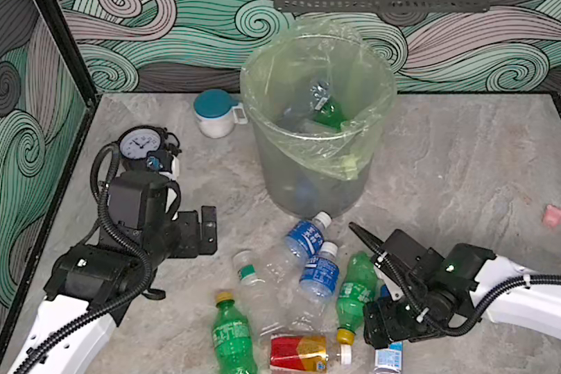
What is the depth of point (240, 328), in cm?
82.3
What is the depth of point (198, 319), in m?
0.885
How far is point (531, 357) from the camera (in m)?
0.844
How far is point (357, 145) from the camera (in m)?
0.818
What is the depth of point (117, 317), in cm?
52.2
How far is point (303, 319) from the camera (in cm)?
82.3
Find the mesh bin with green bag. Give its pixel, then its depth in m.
(322, 172), 0.845 m
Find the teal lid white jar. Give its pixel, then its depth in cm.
(217, 114), 109.3 cm
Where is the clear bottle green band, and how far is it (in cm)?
(263, 302), 89.4 cm
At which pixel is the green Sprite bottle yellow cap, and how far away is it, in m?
(236, 362), 0.784 m
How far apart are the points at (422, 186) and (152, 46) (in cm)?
68.3
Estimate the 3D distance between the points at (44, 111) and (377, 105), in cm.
71.9
